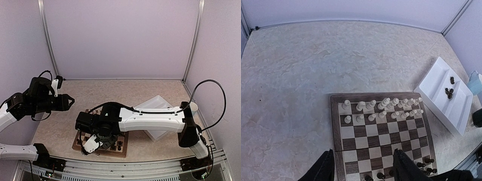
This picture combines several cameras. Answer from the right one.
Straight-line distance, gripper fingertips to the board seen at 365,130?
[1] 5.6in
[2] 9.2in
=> 2
